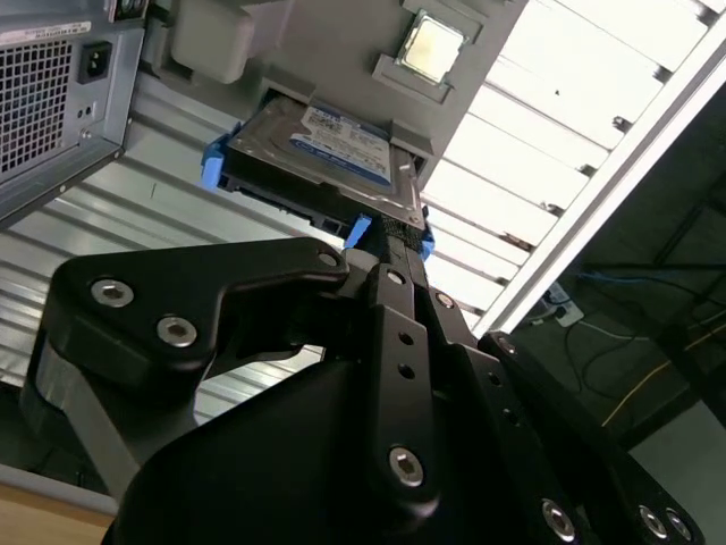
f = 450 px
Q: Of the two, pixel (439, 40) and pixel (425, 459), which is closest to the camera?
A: Should be pixel (425, 459).
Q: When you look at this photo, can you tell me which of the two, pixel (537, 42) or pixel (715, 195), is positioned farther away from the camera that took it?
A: Pixel (715, 195), I'd say.
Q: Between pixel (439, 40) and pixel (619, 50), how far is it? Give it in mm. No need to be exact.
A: Straight line: 132 millimetres.
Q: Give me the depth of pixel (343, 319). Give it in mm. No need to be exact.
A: About 112 millimetres.
